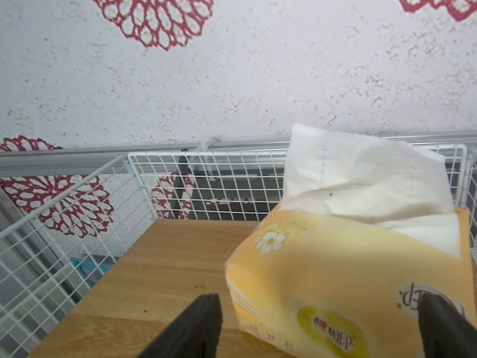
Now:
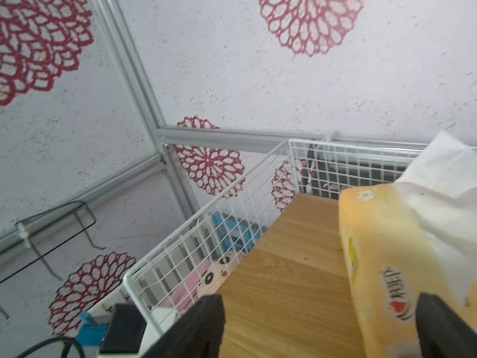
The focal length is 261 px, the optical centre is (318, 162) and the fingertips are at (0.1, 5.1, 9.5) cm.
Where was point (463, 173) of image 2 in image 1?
[338, 161]
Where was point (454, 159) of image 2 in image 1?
[324, 148]
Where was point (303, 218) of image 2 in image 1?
[153, 253]
